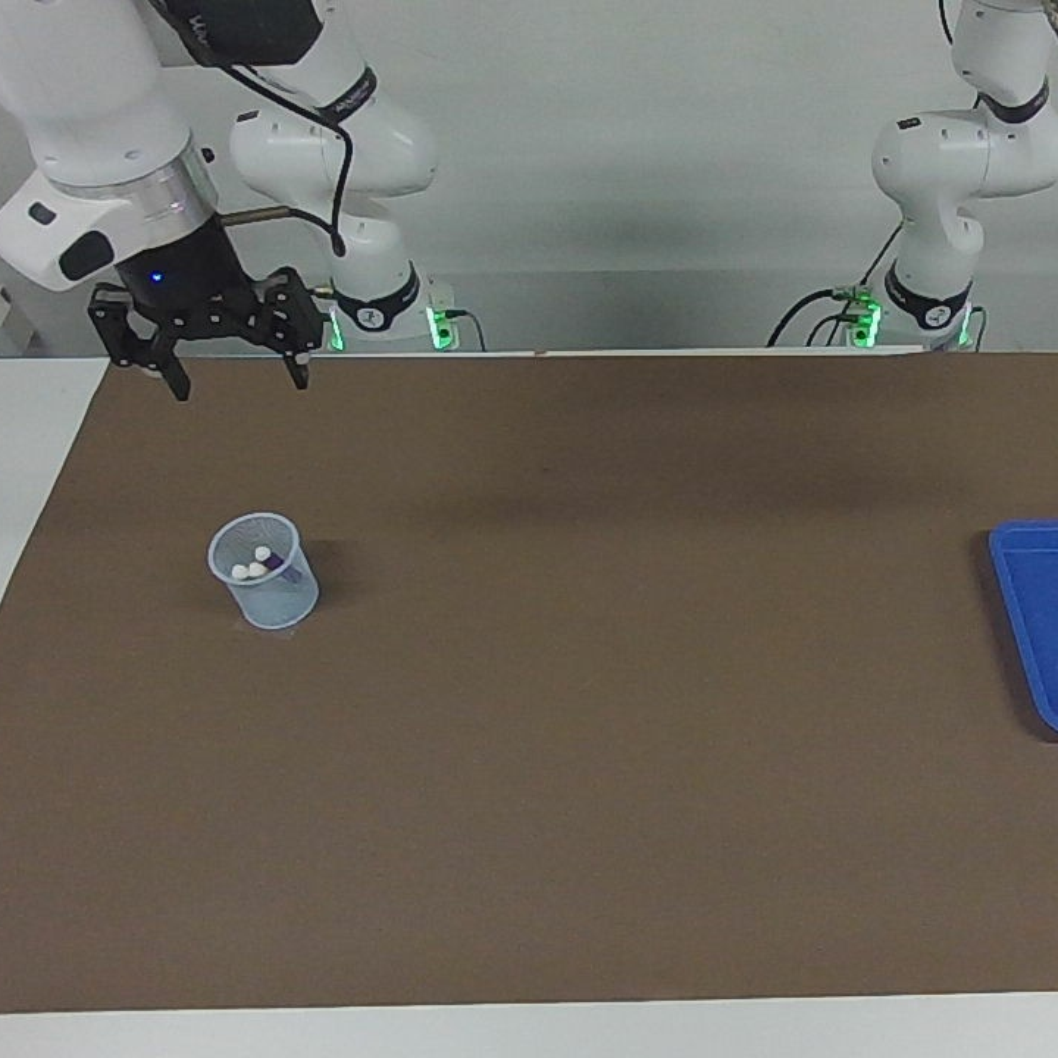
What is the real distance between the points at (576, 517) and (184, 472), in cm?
49.1
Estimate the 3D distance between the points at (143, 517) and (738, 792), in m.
0.763
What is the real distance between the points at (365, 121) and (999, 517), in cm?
88.3
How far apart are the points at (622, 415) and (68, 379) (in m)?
0.739
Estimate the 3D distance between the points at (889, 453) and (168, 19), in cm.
87.0
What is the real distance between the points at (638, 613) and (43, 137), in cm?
67.4
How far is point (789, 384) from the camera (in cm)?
121.8
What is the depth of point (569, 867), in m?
0.846
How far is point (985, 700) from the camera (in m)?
0.952
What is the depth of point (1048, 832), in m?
0.869
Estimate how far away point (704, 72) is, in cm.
156.1
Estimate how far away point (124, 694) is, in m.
0.941
